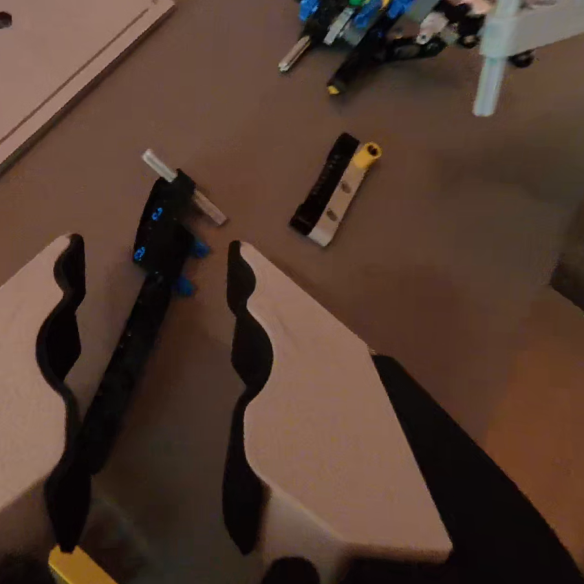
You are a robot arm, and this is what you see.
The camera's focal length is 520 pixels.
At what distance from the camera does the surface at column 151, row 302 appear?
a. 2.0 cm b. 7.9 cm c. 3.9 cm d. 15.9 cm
d.
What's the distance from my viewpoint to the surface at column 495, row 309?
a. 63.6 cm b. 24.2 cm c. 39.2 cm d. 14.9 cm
b.
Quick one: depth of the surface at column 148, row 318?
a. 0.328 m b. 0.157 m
b.
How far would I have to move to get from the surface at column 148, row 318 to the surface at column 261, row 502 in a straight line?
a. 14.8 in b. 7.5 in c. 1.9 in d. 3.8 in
d.
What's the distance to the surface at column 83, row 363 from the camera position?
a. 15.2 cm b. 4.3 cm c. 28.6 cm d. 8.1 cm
a.
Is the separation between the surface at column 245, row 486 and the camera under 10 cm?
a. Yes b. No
a.
